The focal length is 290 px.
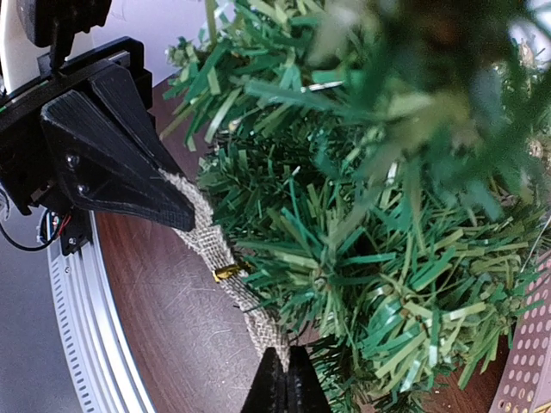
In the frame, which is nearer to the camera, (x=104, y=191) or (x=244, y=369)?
(x=104, y=191)

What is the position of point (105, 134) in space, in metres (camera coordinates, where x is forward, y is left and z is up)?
(0.099, 0.069, 0.028)

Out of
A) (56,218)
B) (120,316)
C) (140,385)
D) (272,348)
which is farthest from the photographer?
(56,218)

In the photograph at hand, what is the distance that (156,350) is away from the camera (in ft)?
0.953

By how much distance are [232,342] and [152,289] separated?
4.83 inches

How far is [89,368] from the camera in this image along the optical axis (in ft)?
0.961

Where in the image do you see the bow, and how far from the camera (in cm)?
(225,267), 10.5 cm

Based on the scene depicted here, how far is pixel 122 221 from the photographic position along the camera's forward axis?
382mm

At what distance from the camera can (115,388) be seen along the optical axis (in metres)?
0.276

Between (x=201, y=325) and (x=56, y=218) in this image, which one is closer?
(x=201, y=325)

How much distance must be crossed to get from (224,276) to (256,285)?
15 millimetres

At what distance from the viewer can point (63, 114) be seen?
90 mm

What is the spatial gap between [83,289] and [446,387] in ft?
1.547

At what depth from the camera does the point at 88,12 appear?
0.074 meters

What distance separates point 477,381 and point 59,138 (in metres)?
0.362

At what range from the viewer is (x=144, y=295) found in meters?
0.324

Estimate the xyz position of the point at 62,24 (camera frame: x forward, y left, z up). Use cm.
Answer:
(7.0, 7.7, 6.4)

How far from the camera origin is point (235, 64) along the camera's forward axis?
62 mm
